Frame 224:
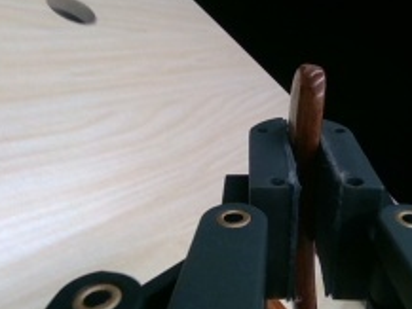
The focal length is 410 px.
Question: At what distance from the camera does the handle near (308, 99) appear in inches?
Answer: 3.5

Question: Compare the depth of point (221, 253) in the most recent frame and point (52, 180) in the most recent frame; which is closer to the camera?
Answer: point (221, 253) in the most recent frame

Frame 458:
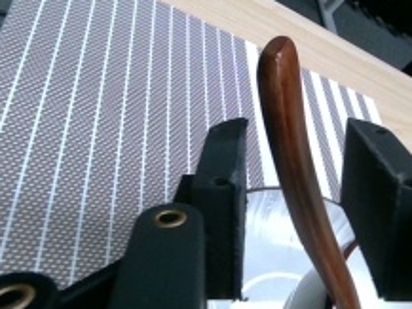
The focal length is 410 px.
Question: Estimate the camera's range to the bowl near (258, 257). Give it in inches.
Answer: 7.9

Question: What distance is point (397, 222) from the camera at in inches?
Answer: 2.9

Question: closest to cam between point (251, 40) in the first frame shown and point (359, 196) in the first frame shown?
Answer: point (359, 196) in the first frame shown

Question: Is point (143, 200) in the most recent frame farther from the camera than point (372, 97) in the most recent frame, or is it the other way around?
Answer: point (372, 97) in the most recent frame

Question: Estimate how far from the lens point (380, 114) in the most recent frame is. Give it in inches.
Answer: 14.9

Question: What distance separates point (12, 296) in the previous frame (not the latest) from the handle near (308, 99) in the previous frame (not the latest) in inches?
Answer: 7.7

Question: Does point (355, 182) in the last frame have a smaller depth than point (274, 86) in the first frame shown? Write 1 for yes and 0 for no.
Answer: 1

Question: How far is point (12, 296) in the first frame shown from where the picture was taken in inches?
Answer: 8.7

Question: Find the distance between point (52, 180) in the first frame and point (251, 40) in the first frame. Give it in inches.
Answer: 53.7

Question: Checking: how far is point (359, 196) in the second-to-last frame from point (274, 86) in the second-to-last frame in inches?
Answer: 20.3

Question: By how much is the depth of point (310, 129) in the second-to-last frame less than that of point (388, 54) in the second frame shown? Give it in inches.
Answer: 88.5

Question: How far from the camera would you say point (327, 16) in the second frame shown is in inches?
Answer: 82.0

